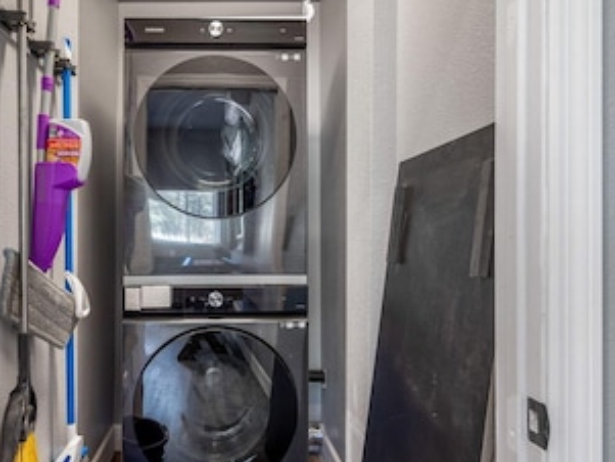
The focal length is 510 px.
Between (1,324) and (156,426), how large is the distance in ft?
3.15

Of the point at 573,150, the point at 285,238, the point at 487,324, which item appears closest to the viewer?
the point at 573,150

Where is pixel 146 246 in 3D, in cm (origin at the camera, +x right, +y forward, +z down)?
(-66, 197, 6)

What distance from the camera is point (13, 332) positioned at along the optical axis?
112cm

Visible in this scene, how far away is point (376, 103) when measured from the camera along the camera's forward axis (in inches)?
67.3

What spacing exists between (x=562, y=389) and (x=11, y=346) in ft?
3.64

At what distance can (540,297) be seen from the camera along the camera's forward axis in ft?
2.33

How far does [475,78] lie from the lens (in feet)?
4.04

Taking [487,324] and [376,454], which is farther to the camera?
[376,454]

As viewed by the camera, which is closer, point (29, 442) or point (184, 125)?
point (29, 442)

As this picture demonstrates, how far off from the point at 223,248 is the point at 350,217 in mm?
533

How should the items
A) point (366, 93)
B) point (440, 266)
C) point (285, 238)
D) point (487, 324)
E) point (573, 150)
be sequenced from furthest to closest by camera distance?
point (285, 238), point (366, 93), point (440, 266), point (487, 324), point (573, 150)

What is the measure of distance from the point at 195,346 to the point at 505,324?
1.38 meters

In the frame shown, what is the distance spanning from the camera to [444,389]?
1114mm

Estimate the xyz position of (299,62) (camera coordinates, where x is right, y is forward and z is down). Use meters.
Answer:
(-0.06, 2.13, -0.67)

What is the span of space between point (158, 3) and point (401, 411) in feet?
8.05

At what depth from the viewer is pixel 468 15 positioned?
1.25 metres

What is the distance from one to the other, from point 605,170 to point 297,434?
1.58 metres

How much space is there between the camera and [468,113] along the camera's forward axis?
4.14ft

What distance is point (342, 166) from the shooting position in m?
2.43

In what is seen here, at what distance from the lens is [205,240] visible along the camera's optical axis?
2.02m

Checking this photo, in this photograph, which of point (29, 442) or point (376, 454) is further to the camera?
point (376, 454)

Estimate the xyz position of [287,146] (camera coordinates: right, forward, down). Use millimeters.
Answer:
(-107, 2092, -334)
